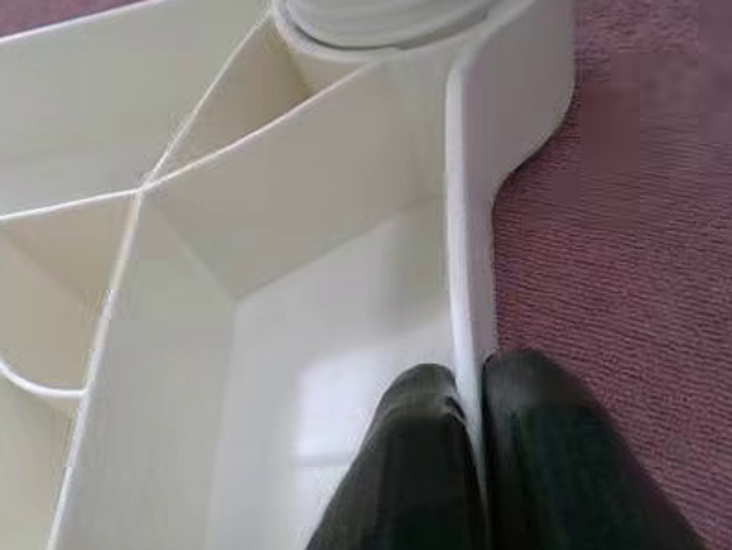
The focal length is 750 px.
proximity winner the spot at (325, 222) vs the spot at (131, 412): the spot at (131, 412)
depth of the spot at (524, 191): 14.9 centimetres
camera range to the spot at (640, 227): 13.4 centimetres
